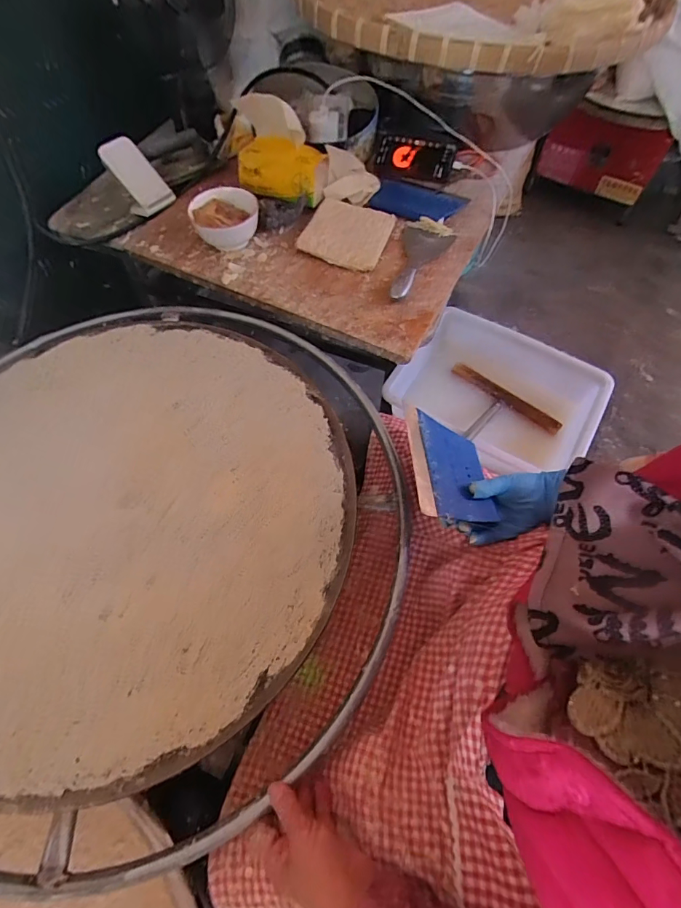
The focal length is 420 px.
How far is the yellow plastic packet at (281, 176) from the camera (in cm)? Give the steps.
Endpoints: (237, 159), (326, 178)
Real span ≈ 17.0 cm
Apparent span = √((326 - 237)² + (178 - 159)²) = 91 px
Distance = focal length · real span / apparent span = 420 · 17.0 / 91 = 78.5 cm
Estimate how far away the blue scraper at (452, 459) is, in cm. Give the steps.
Endpoints: (410, 409), (497, 522)
Real span ≈ 18.1 cm
Apparent span = √((497 - 410)² + (522 - 409)²) = 143 px
Distance = focal length · real span / apparent span = 420 · 18.1 / 143 = 53.2 cm
